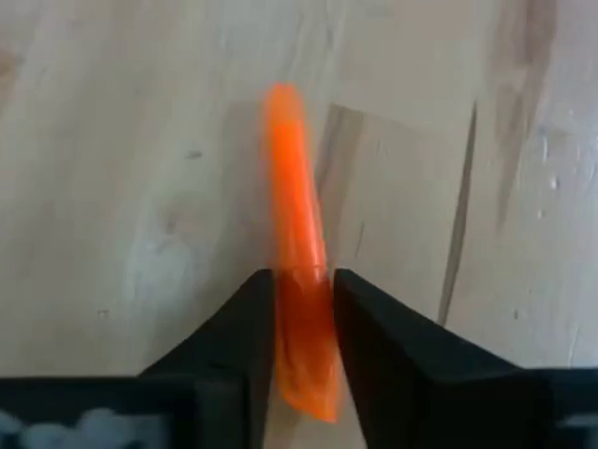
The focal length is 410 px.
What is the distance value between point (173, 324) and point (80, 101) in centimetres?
6.5

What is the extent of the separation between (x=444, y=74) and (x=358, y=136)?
0.115 ft

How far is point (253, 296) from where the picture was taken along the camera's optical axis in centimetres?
8.6

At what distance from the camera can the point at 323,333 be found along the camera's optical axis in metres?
0.103

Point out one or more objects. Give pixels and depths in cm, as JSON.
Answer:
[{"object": "orange marker", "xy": [294, 187], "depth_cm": 10.9}]

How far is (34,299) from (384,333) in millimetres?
84

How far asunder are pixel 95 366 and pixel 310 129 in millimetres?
84

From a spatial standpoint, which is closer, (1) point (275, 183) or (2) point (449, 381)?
(2) point (449, 381)

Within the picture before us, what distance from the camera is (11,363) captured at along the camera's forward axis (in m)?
0.093

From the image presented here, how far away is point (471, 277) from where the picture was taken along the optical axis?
11.7 centimetres

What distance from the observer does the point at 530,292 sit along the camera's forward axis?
0.120 meters

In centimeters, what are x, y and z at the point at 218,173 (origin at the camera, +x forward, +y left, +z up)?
(10.9, 2.2, 1.4)

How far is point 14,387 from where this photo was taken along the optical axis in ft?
0.108

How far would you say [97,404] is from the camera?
1.33 inches

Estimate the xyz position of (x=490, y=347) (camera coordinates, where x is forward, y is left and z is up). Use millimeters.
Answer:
(115, -52, -34)

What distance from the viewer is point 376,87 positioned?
12.1 centimetres

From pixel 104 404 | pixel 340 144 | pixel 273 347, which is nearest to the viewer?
pixel 104 404

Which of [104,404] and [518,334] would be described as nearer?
[104,404]
